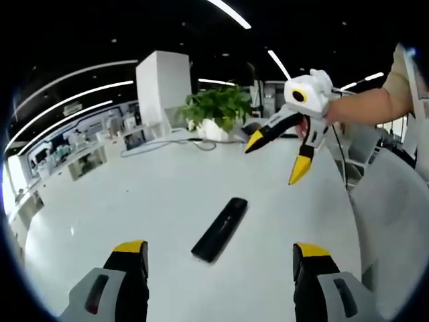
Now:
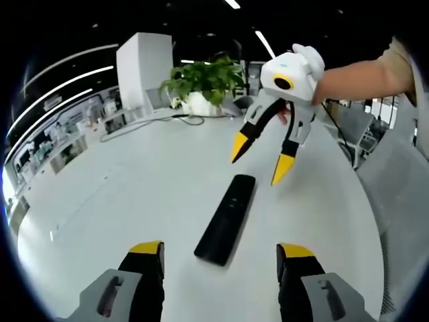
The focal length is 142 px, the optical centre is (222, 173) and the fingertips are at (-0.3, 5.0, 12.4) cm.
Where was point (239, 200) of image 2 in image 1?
[231, 217]
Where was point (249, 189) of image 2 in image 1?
[241, 209]
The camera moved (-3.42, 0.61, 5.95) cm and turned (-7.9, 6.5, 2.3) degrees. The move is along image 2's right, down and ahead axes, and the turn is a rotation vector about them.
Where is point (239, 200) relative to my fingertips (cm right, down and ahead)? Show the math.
In image 1: (231, 217)
Lens distortion: small
Without the rotation = (231, 217) rotated by (7.9, -6.5, -2.3) degrees = (216, 196)
Disparity in x = 216 - 239 = -23 px
Pixels from centre = 216 - 222 = -6 px
Depth = (focal length * move right - pixels from centre * move ahead) / disparity = (142 * (-3.42) - (-6) * 5.95) / (-23) = (-485.64 - (-35.7)) / (-23) = -449.94 / (-23) = 19.6 cm
Right of the camera ≈ 2.4 cm
Down from the camera ≈ 3.9 cm
From the fingertips = (right, down, depth) - fingertips = (2.4, 3.9, 19.6) - (-0.3, 5.0, 12.4) = (2.7, -1.1, 7.2) cm
Would the fingertips close on that exact spot? no
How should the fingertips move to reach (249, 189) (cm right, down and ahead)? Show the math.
In image 1: (241, 209)
Lens distortion: small
Without the rotation = (241, 209) rotated by (7.9, -6.5, -2.3) degrees = (225, 188)
Disparity in x = 225 - 249 = -24 px
Pixels from centre = 225 - 222 = 3 px
Depth = (focal length * move right - pixels from centre * move ahead) / disparity = (142 * (-3.42) - 3 * 5.95) / (-24) = (-485.64 - 17.85) / (-24) = -503.49 / (-24) = 21.0 cm
Right of the camera = (x - centre x) * depth / focal length = (249 - 222) * 21.0 / 142 = 4.0 cm
Down from the camera = (y - centre y) * depth / focal length = (189 - 173) * 21.0 / 142 = 2.4 cm
From the fingertips = (right, down, depth) - fingertips = (4.0, 2.4, 21.0) - (-0.3, 5.0, 12.4) = (4.3, -2.6, 8.6) cm
Would the fingertips close on that exact spot? no
